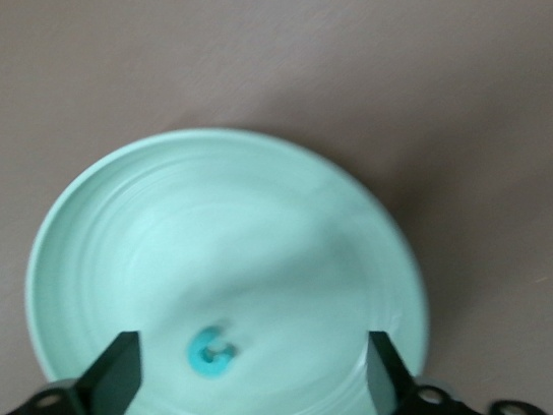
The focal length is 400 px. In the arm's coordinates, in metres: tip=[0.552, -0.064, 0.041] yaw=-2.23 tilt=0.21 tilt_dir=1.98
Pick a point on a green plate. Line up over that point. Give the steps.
Green plate: at (230, 237)
Going straight down, the gripper lands at: (268, 289)
Offset right in the picture ≈ -0.019 m
Offset up in the picture ≈ 0.028 m
Picture right, in the arm's axes = (cos(yaw), sin(yaw)) = (cos(-2.23), sin(-2.23)) = (-0.612, -0.790)
Picture up, in the arm's axes = (-sin(yaw), cos(yaw)) = (0.790, -0.612)
Move = offset right × picture right + offset up × picture up = -0.019 × (-0.612, -0.790) + 0.028 × (0.790, -0.612) = (0.034, -0.002) m
New position = tip + move = (0.552, -0.064) + (0.034, -0.002) = (0.586, -0.066) m
Distance to move = √(0.034² + (-0.002)²) = 0.034 m
Lined up already (within 0.02 m)? 0.034 ≥ 0.02, so no
